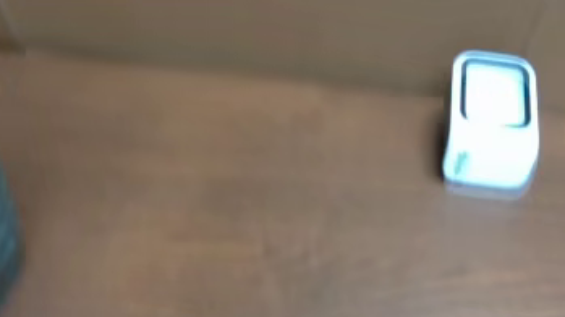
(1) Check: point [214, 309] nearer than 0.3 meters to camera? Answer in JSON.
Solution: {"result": false}
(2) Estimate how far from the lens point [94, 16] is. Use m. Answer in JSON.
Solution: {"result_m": 0.693}
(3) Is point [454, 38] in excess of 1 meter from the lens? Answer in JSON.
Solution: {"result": false}
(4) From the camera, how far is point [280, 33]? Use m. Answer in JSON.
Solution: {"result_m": 0.647}
